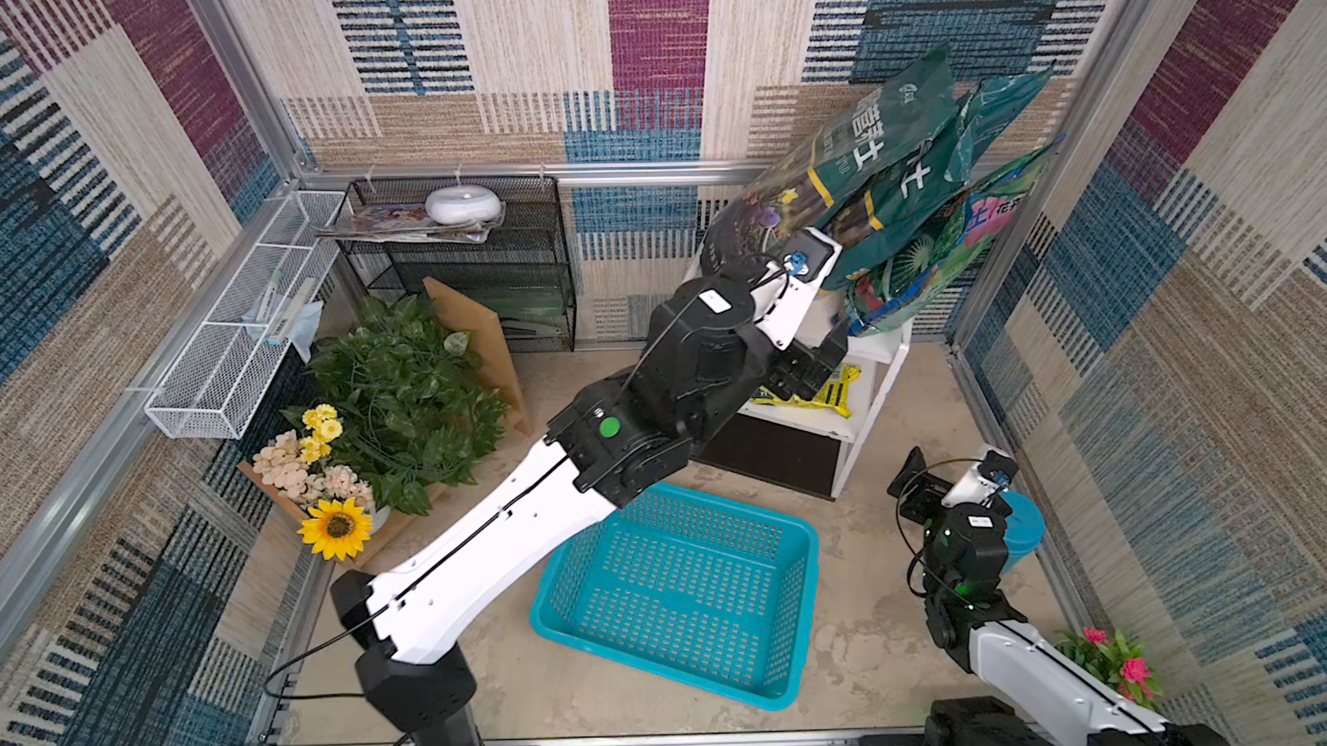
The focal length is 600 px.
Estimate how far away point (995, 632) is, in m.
0.606
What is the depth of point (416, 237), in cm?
81.4
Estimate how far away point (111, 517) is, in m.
0.629
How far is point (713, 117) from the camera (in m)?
0.910
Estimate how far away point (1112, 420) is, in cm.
86.3
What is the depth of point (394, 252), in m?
1.060
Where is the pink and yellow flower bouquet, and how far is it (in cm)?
(296, 463), 75.6 cm
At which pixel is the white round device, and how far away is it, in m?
(461, 204), 0.878 m
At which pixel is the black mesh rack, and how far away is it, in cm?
(523, 272), 112.9 cm
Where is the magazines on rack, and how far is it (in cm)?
(401, 221), 92.7 cm
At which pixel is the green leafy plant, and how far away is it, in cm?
(392, 380), 83.8 cm
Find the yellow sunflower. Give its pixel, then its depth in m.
(335, 529), 0.712 m
